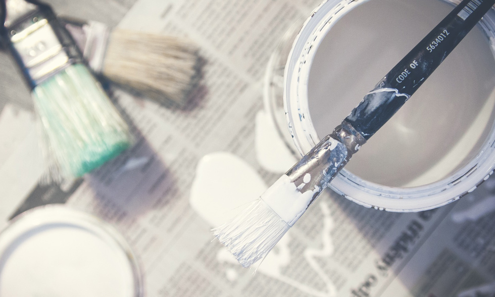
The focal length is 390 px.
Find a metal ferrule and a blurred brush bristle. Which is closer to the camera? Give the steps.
Metal ferrule: at (326, 159), depth ≈ 14.9 cm
Blurred brush bristle: at (78, 123), depth ≈ 20.8 cm
Comparison: 14.9 < 20.8
Answer: metal ferrule
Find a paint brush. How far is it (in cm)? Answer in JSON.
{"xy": [140, 60], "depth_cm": 21.6}
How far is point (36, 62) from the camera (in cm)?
20.2
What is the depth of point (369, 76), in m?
0.201
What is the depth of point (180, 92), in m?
0.221
